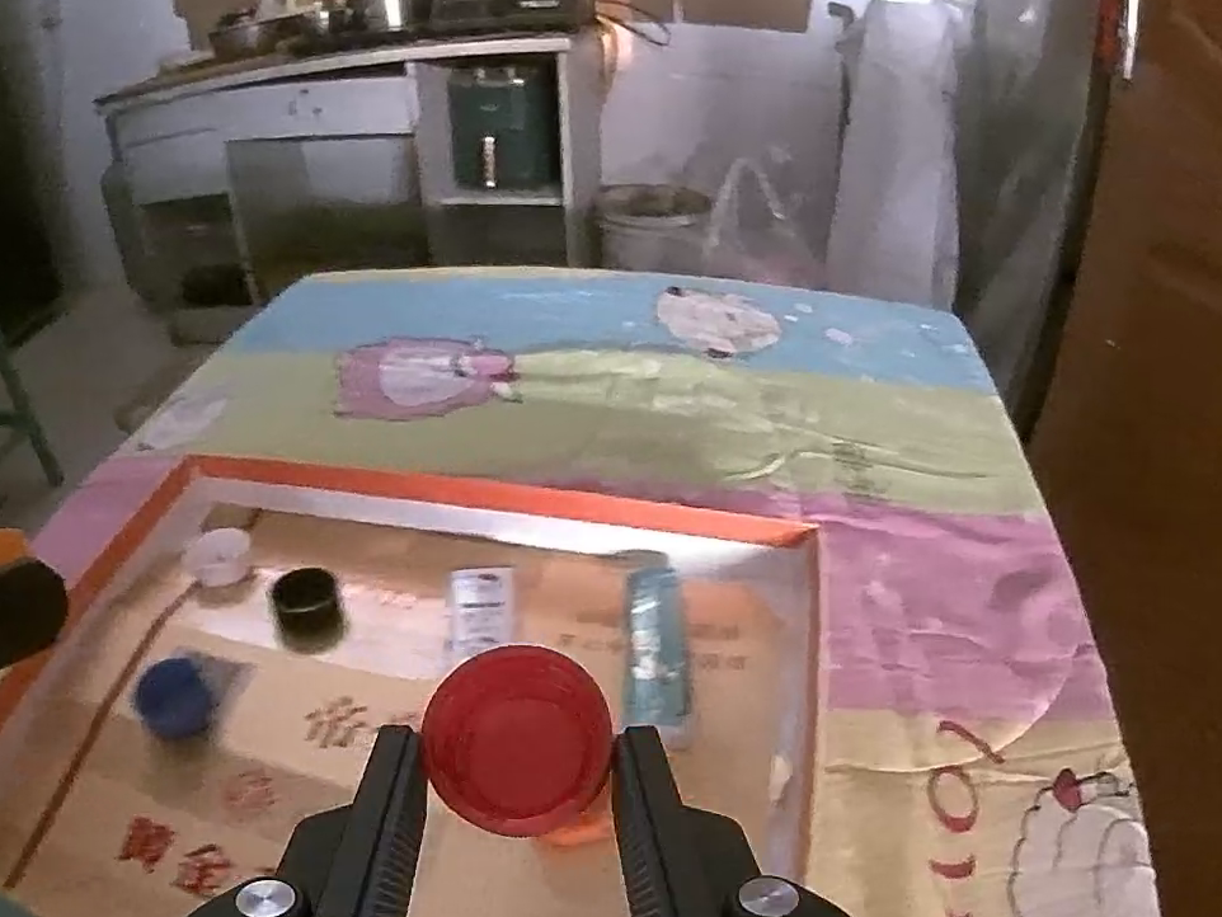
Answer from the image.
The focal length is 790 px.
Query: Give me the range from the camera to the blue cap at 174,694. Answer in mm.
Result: 268mm
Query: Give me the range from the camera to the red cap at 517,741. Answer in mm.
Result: 117mm
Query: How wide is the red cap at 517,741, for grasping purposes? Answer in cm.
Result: 2.9cm
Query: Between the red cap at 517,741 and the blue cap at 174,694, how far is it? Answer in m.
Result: 0.201m
